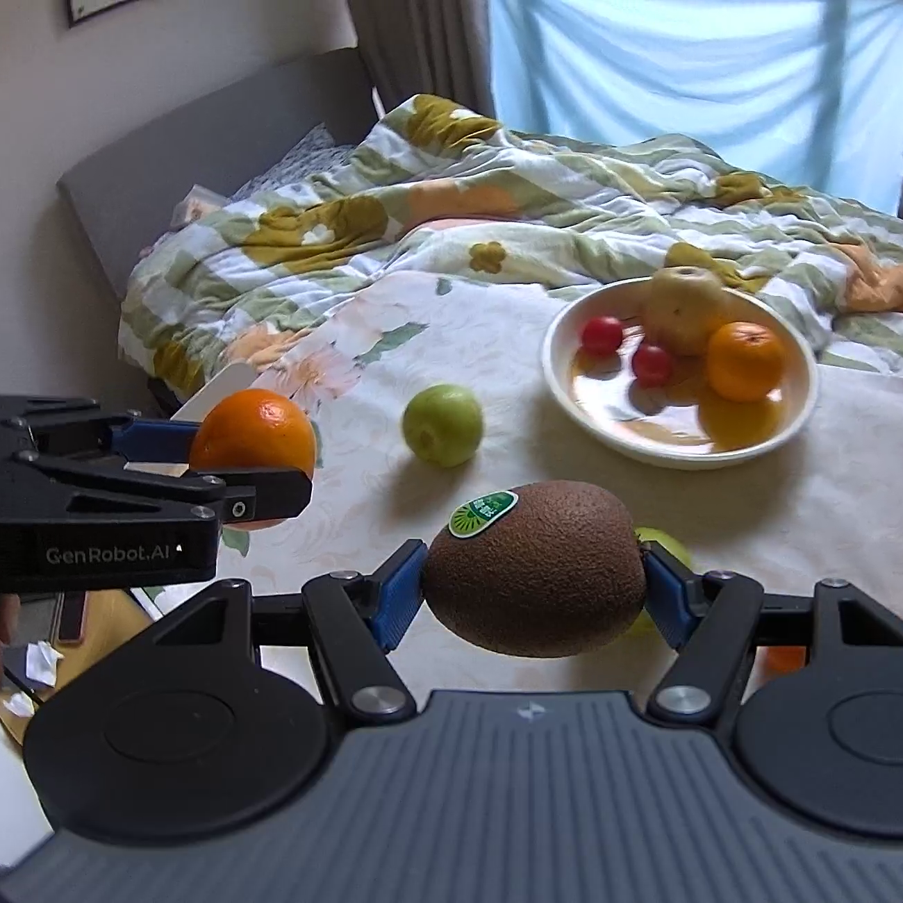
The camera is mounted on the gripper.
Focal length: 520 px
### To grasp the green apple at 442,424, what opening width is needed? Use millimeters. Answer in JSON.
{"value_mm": 52}

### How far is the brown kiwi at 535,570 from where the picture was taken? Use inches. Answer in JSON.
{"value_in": 4.2}

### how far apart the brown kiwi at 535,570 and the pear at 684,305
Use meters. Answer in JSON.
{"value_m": 0.285}

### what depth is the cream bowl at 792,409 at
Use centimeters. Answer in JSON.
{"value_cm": 31.7}

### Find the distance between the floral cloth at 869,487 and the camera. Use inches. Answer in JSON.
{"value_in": 11.2}

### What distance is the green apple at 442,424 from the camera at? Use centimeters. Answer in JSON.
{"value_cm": 30.6}

